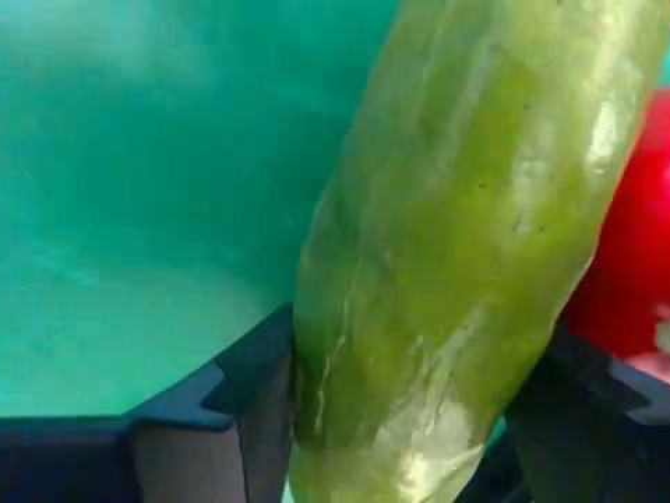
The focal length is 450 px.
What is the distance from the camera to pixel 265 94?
4.23 inches

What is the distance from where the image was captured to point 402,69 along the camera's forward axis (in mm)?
73

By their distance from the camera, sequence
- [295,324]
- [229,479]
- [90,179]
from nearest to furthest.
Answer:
[229,479]
[295,324]
[90,179]

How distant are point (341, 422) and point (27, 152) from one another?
0.091 m

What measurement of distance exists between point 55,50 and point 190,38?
27 millimetres

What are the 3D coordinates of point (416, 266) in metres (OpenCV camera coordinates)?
(0.013, 0.002, 0.071)

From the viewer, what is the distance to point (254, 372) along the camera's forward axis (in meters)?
0.071

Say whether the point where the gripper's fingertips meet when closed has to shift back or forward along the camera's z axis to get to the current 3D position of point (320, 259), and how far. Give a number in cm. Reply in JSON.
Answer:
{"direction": "back", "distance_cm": 2.3}

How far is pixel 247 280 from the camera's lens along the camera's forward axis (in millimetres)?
126

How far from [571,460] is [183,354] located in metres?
0.102

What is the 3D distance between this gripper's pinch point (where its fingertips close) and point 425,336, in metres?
0.036

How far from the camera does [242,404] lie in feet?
0.203

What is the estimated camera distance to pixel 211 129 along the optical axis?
4.28 inches

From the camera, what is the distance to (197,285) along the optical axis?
0.406 feet

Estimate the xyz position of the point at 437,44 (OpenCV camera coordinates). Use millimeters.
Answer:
(16, -31, 68)

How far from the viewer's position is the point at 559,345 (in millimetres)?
78

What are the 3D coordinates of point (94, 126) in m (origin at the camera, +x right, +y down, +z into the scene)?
(-0.054, -0.028, 0.105)

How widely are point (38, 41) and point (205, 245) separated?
5.5 centimetres

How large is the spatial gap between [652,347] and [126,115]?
13.1cm

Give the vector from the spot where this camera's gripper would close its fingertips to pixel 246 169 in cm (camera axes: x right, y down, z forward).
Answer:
(-4.0, -3.8, 0.5)

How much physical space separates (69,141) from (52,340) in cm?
5.4

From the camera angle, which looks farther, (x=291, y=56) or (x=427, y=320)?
(x=291, y=56)

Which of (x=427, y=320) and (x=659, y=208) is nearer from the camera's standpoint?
(x=427, y=320)

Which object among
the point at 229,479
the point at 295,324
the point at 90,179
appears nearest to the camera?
the point at 229,479

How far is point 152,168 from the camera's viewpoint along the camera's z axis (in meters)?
0.110

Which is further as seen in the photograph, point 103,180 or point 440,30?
point 103,180

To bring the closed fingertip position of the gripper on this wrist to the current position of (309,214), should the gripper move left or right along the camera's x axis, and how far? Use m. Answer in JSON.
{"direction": "left", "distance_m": 0.025}
